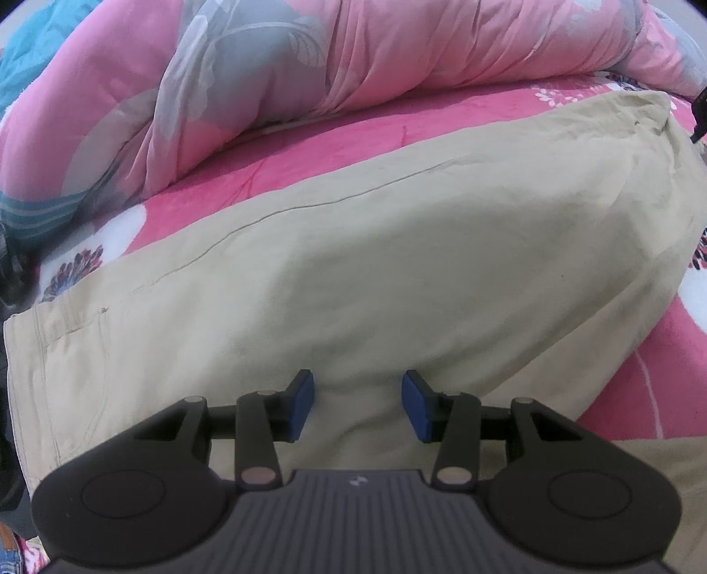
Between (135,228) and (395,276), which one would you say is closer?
(395,276)

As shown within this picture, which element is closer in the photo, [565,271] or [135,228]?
[565,271]

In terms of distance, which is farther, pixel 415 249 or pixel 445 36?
pixel 445 36

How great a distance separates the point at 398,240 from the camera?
8.39 inches

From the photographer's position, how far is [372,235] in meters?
0.219

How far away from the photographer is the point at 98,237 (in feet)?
1.047

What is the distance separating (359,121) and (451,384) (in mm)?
291

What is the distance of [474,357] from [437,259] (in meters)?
0.066

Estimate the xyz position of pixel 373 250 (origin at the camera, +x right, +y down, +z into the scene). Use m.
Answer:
(0.013, -0.023, 0.211)

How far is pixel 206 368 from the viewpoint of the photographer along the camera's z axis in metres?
0.177

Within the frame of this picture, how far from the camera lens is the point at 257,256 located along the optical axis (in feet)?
0.734

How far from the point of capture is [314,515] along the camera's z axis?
0.049 meters

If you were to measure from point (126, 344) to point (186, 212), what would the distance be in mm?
155

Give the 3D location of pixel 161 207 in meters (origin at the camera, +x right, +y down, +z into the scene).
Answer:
(-0.211, -0.089, 0.317)

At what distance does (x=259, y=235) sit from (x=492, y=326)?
0.168 meters

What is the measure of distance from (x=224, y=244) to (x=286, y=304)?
0.081 m

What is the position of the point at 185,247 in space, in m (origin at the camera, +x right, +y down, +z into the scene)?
(-0.130, -0.031, 0.236)

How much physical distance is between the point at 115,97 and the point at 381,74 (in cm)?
27.5

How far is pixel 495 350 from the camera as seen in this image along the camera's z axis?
159mm

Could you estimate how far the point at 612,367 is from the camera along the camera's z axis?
0.135 m

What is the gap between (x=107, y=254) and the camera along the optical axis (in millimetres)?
296
